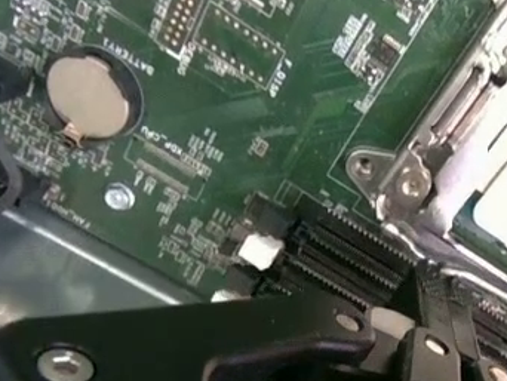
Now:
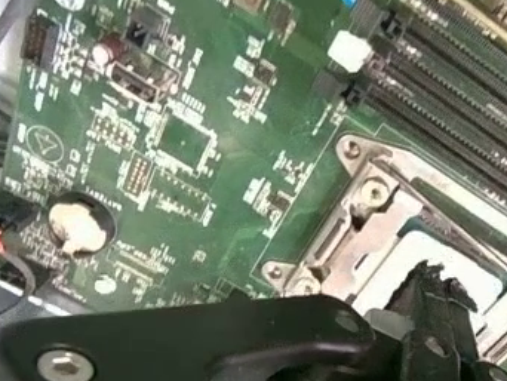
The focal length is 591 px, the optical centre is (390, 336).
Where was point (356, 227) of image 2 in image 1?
[496, 83]
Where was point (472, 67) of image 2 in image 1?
out of view
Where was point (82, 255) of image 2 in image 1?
[91, 145]
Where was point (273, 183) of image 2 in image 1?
[379, 22]
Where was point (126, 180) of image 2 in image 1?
[164, 24]
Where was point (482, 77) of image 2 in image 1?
out of view
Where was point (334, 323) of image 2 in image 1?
on the gripper
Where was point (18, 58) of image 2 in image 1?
out of view
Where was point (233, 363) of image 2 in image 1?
on the gripper
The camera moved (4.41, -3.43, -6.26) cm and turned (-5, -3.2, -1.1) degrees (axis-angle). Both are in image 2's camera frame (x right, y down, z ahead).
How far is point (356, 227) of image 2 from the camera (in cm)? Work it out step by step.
In image 1: (496, 83)
Lens distortion: small
Corrected for the turn = (496, 83) rotated by (5, 3.2, 1.1) degrees = (541, 18)
Shift in y = 18 - 227 = -209 px
Pixels from centre = 18 - 336 = -318 px
Depth = (focal length * move down - pixels from centre * move ahead) / shift = (591 * (-3.43) - (-318) * (-6.26)) / (-209) = (-2027.13 - 1990.68) / (-209) = -4017.81 / (-209) = 19.2 cm
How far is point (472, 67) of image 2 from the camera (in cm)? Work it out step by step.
In image 1: out of view, so can't triangulate
Estimated depth ≈ 15.7 cm
